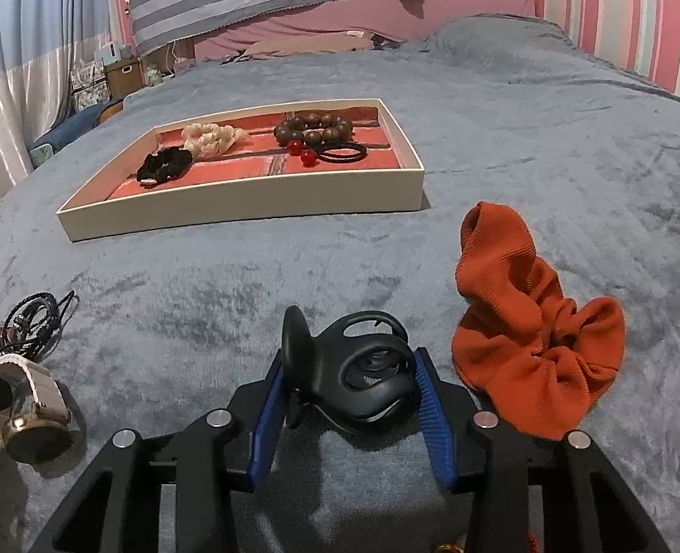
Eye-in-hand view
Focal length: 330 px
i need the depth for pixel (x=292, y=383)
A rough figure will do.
Depth: 10 centimetres.
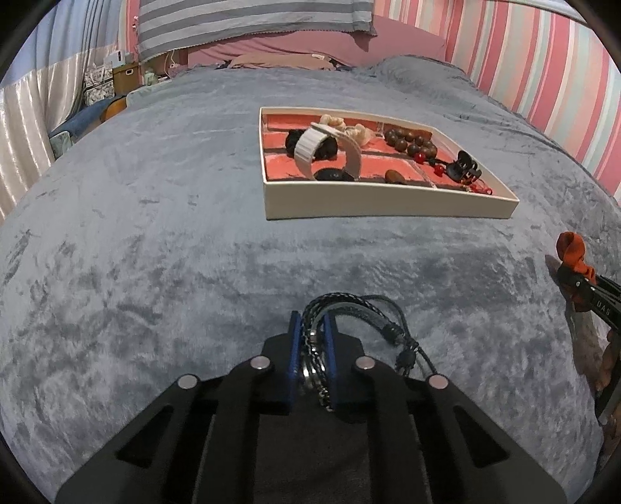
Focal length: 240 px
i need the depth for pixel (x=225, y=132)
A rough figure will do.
Depth: 31 centimetres.
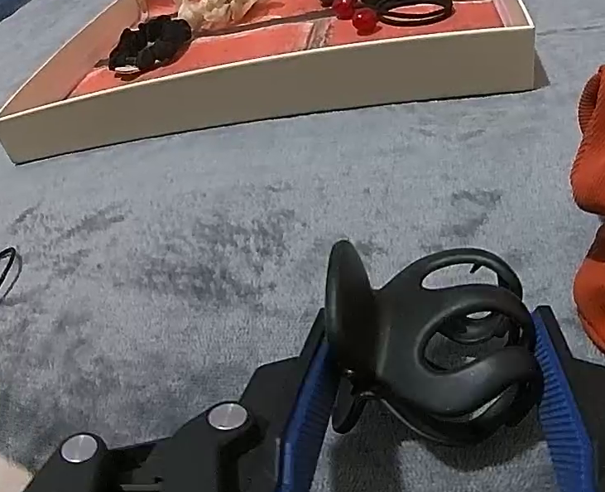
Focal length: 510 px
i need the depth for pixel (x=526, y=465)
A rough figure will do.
Depth: 11 centimetres.
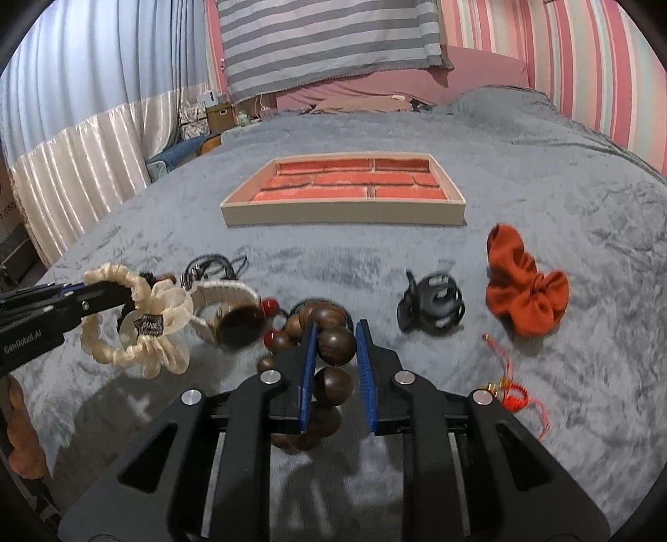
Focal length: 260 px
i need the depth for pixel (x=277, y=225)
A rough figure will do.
Depth: 33 centimetres.
